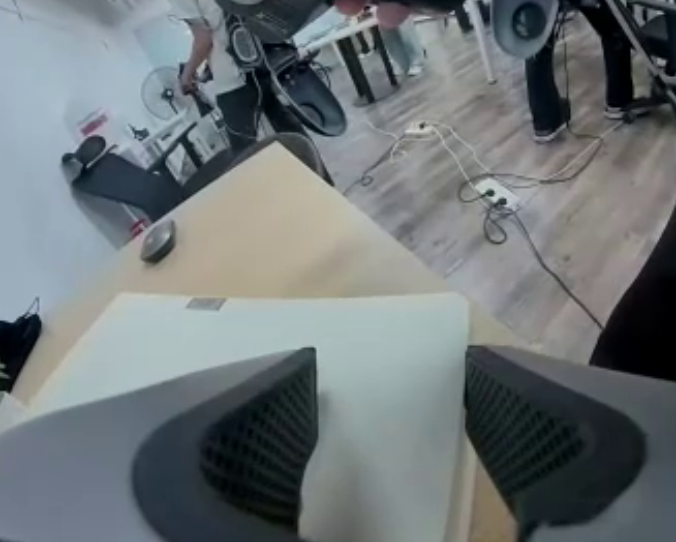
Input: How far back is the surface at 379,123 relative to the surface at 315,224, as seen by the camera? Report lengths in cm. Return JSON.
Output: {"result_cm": 196.5}
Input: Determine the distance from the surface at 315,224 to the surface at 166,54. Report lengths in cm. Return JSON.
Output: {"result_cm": 524.1}
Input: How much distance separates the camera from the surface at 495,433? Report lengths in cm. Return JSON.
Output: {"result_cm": 7.8}
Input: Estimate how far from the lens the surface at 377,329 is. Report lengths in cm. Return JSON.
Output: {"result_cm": 12.8}
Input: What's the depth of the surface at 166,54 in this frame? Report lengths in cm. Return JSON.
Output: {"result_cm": 369.9}
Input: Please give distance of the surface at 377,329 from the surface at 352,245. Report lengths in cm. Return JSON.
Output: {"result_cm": 14.6}
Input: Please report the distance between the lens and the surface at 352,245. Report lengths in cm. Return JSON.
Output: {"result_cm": 26.7}
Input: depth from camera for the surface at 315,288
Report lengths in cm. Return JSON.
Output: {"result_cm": 25.6}
